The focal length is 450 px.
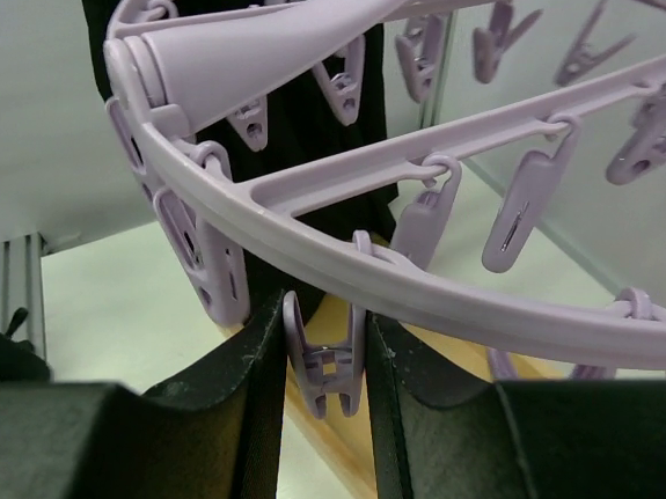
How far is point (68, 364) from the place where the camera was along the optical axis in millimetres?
551

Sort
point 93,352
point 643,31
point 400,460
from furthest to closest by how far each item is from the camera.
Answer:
point 93,352 → point 643,31 → point 400,460

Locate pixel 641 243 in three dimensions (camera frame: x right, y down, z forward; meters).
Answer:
(0.403, -0.008, 0.588)

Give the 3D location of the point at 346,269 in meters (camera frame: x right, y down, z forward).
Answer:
(0.003, 0.005, 0.109)

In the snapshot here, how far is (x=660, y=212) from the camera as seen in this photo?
0.551 meters

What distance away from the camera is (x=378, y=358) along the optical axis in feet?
0.322

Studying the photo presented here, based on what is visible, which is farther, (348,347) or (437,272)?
(437,272)

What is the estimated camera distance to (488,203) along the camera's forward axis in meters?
0.742

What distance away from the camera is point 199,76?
5.62 inches

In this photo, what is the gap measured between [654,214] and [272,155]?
0.481 meters

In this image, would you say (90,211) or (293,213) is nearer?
(293,213)

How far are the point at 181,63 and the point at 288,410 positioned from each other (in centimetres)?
42.5

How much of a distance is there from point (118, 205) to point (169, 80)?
67.3cm

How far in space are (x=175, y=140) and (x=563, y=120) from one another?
0.138 meters

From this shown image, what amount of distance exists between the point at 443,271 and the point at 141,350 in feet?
1.357

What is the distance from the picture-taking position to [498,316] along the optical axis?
105 mm

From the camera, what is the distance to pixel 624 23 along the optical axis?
50.6cm

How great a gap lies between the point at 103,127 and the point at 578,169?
2.237 feet

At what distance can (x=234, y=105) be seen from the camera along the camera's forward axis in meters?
0.152

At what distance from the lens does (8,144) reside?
1.972 ft

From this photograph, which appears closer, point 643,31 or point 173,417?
point 173,417

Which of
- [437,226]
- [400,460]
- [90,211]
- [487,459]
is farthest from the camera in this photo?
[90,211]

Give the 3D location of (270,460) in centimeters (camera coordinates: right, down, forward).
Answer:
(-1.3, 4.3, 9.3)
